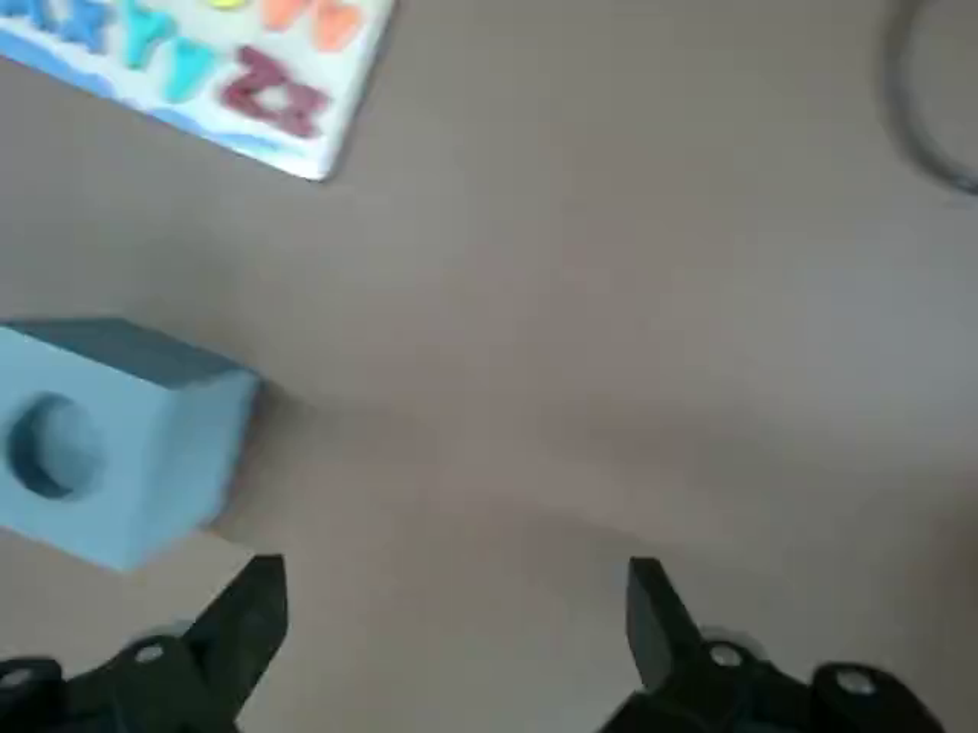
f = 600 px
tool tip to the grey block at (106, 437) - 20 cm
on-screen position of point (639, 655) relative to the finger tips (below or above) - below
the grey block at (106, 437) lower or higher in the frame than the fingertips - higher
